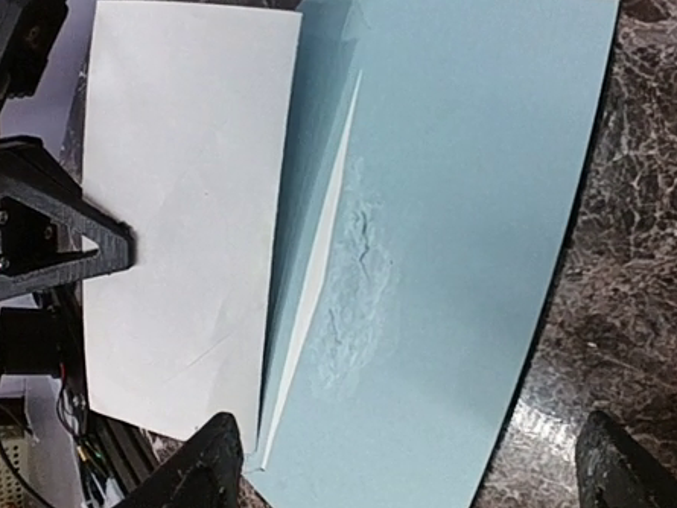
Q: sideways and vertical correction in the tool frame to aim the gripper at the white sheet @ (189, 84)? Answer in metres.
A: Shift 0.084 metres left and 0.039 metres up.
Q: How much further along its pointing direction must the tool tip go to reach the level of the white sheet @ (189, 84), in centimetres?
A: About 12.0 centimetres along the axis.
